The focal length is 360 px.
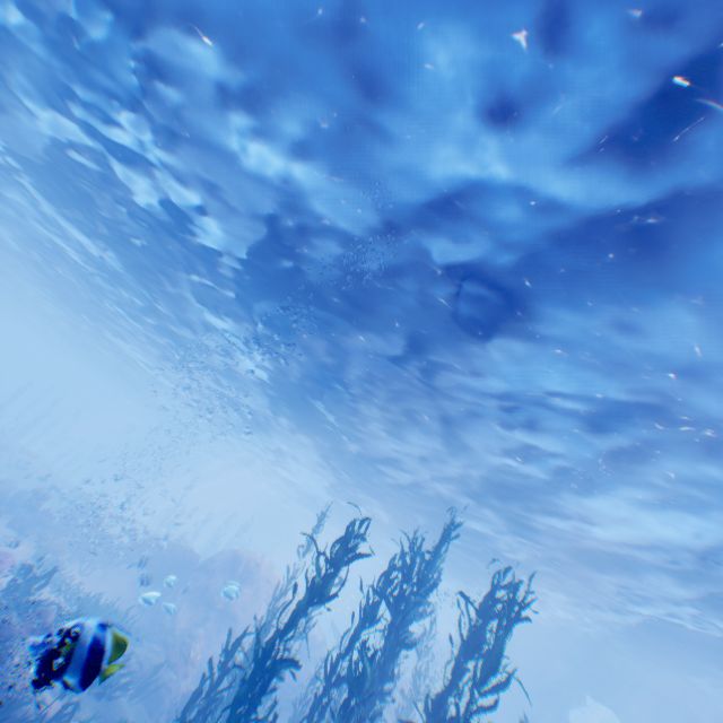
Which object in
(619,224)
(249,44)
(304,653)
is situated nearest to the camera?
(619,224)

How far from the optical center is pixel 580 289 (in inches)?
291

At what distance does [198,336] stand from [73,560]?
1391cm

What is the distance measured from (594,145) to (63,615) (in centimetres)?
1766

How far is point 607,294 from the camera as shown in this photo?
718 cm

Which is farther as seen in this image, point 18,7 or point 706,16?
point 18,7

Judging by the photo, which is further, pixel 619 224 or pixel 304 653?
pixel 304 653

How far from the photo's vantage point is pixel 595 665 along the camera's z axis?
2661 cm

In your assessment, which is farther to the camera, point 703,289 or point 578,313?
point 578,313

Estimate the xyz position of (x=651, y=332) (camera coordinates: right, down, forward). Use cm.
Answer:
(586, -58, 731)

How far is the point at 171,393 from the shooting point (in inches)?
1462

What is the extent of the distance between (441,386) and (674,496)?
736 centimetres

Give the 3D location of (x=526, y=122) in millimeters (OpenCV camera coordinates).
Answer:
(2652, -3829, 5793)

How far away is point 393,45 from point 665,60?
3841 mm

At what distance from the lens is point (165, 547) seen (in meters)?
19.4

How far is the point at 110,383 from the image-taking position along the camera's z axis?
181 ft

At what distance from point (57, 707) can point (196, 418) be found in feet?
112

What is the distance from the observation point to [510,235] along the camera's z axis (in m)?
7.29

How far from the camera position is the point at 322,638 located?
2359 cm

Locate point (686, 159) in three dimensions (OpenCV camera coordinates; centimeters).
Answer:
(466, -289, 519)

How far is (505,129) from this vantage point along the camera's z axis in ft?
19.7

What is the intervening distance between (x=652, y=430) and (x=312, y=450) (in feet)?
68.4

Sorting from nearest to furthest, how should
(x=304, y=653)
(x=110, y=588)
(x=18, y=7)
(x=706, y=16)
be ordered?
(x=706, y=16)
(x=18, y=7)
(x=110, y=588)
(x=304, y=653)
